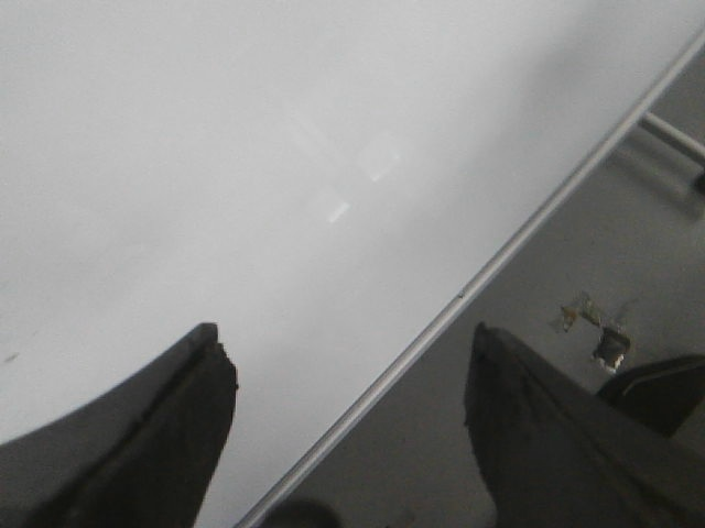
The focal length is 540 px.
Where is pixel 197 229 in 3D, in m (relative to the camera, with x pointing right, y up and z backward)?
(-0.087, 0.006, -0.303)

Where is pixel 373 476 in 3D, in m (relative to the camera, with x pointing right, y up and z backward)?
(0.039, -0.457, -1.045)

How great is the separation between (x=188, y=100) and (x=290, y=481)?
0.936ft

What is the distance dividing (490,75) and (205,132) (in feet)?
0.655

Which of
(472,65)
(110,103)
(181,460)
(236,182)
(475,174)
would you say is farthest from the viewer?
(475,174)

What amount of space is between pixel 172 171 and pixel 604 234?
1056mm

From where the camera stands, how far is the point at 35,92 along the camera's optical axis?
241 millimetres

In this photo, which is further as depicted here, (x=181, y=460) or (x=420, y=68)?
(x=420, y=68)

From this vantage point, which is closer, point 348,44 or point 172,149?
point 172,149

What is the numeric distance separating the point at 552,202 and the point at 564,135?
5.5 cm

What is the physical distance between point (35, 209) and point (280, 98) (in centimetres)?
13.5

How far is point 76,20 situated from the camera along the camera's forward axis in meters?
0.239

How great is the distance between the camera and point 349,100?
1.061 feet

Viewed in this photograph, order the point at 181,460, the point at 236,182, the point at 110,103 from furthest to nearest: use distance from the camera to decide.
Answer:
the point at 236,182, the point at 110,103, the point at 181,460

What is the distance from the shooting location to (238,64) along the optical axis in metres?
0.283

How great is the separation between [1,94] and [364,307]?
0.814 ft

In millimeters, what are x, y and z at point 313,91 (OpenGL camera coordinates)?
(-23, 85, -310)

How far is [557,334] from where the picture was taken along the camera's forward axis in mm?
1090

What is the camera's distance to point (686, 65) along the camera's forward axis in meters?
0.465

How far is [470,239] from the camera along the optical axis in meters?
0.419

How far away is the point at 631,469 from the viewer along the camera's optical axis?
2.63 inches

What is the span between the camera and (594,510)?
7.2 cm

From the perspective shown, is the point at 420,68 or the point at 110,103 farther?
the point at 420,68
